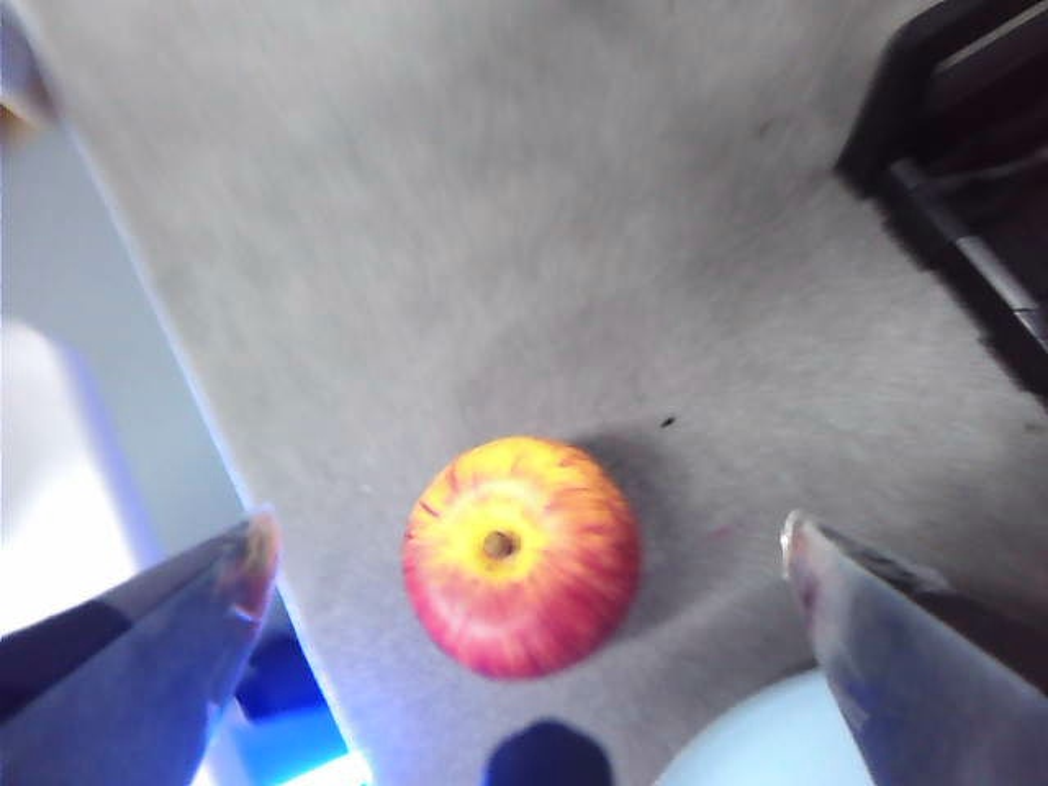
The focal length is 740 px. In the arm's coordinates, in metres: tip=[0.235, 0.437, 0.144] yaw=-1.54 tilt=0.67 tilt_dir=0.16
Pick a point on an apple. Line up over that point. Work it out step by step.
Apple: pixel (521, 554)
Going straight down, the gripper lands at: (560, 559)
Gap right in the image ≈ -0.011 m
Gap up in the image ≈ 0.001 m
Image right, in the arm's axes = (cos(yaw), sin(yaw)) = (cos(-1.54), sin(-1.54)) = (0.031, -1.000)
Image up, in the arm's axes = (-sin(yaw), cos(yaw)) = (1.000, 0.031)
Move = gap right * image right + gap up * image up = -0.011 * (0.031, -1.000) + 0.001 * (1.000, 0.031) = (0.001, 0.011) m
Goal = tip + move = (0.235, 0.437) + (0.001, 0.011) = (0.236, 0.448) m
Distance to move = sqrt(0.001^2 + 0.011^2) = 0.011 m
Lined up already (within 0.02 m)? 0.011 < 0.02, so yes
